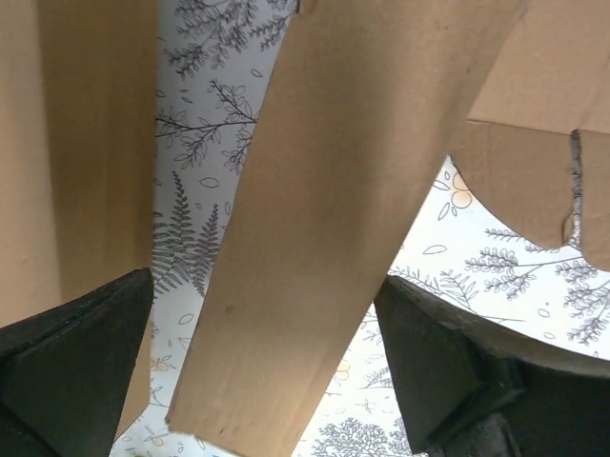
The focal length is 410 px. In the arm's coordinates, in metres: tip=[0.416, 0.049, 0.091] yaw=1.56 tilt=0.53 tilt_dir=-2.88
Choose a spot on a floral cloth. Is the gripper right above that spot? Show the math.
Floral cloth: at (583, 308)
Spot straight below the gripper: (260, 284)
Error right in the picture: about 0.157 m
Error up in the picture: about -0.040 m
Picture right, in the arm's axes = (cos(yaw), sin(yaw)) = (cos(1.56), sin(1.56)) = (0.011, 1.000)
Picture up, in the arm's axes = (-sin(yaw), cos(yaw)) = (-1.000, 0.011)
Move = error right * picture right + error up * picture up = 0.157 * (0.011, 1.000) + (-0.040) * (-1.000, 0.011) = (0.042, 0.157) m
Target = tip + move = (0.416, 0.049) + (0.042, 0.157) = (0.458, 0.206) m
Distance to move = sqrt(0.042^2 + 0.157^2) = 0.163 m
Lined up (within 0.02 m)? 0.163 >= 0.02, so no
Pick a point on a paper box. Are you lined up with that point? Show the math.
Paper box: at (8, 85)
Spot straight below the gripper: (260, 284)
Error right in the picture: about -0.082 m
Error up in the picture: about 0.069 m
Picture right, in the arm's axes = (cos(yaw), sin(yaw)) = (cos(1.56), sin(1.56)) = (0.011, 1.000)
Picture up, in the arm's axes = (-sin(yaw), cos(yaw)) = (-1.000, 0.011)
Move = error right * picture right + error up * picture up = -0.082 * (0.011, 1.000) + 0.069 * (-1.000, 0.011) = (-0.070, -0.081) m
Target = tip + move = (0.416, 0.049) + (-0.070, -0.081) = (0.346, -0.032) m
Distance to move = sqrt((-0.070)^2 + (-0.081)^2) = 0.107 m
Lined up (within 0.02 m)? 0.107 >= 0.02, so no
